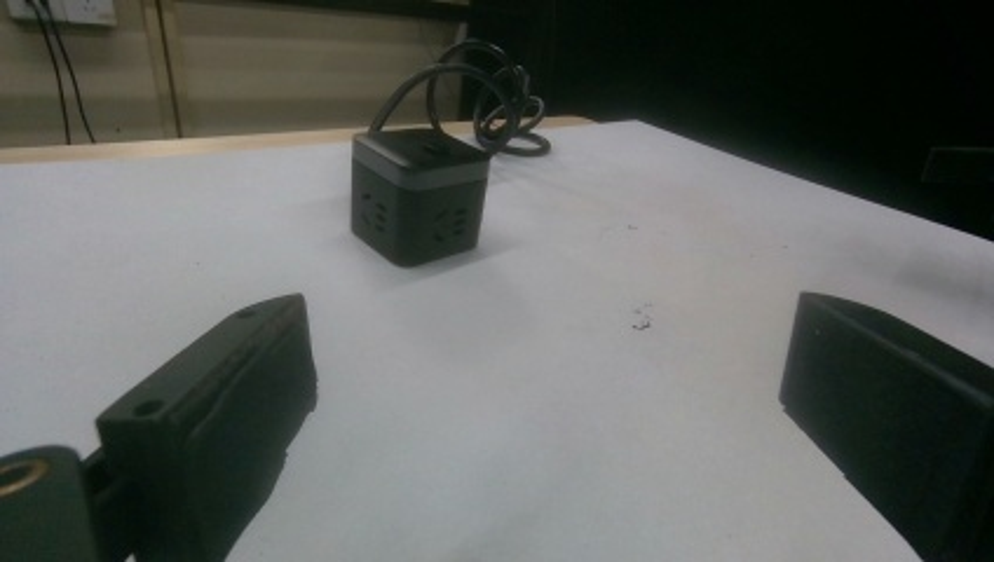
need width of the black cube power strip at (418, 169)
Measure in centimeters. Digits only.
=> 7.3
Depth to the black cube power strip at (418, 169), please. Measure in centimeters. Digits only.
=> 24.9
